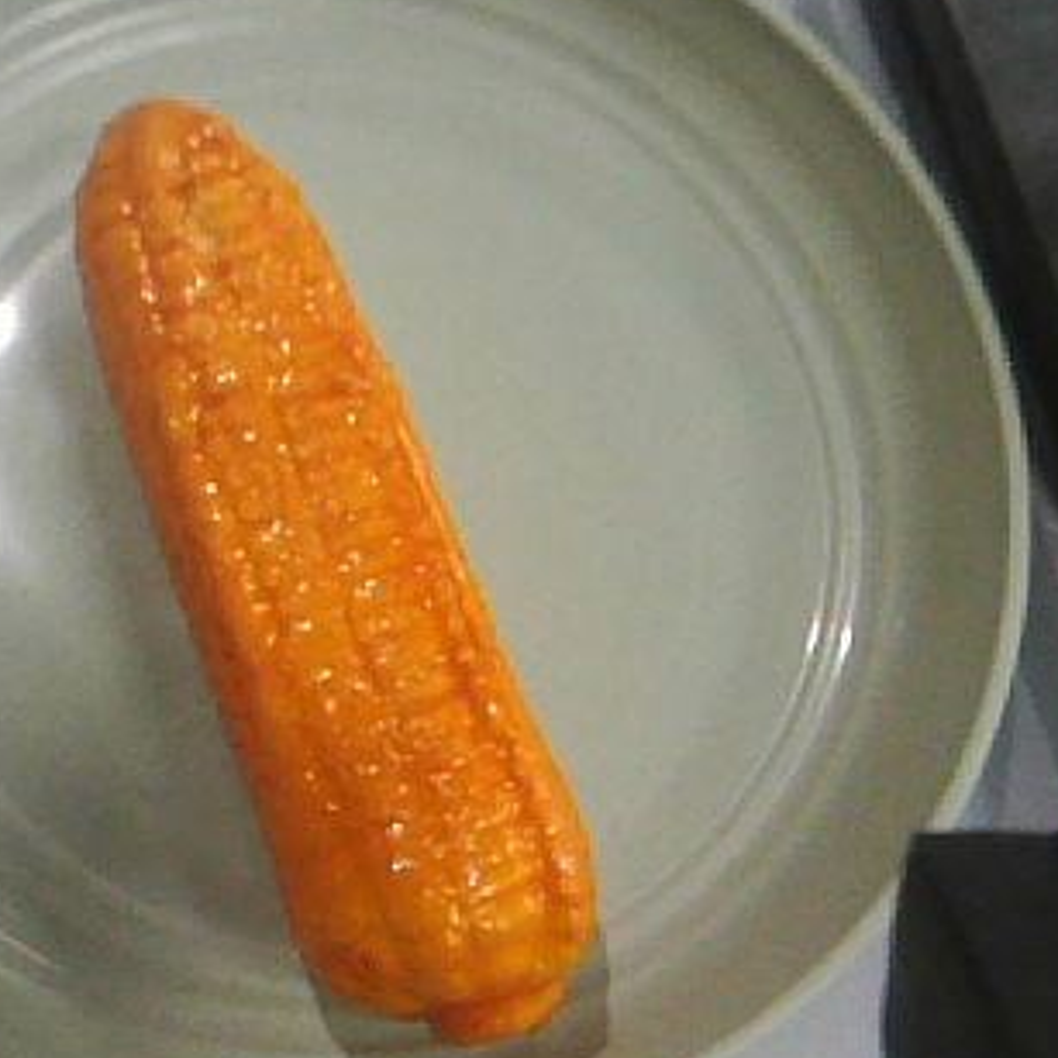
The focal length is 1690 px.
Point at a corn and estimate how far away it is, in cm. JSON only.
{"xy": [398, 766], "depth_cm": 21.0}
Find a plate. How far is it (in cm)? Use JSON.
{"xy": [666, 291], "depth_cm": 27.6}
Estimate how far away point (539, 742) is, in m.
0.21
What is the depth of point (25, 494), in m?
0.25
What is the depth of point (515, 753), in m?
0.21
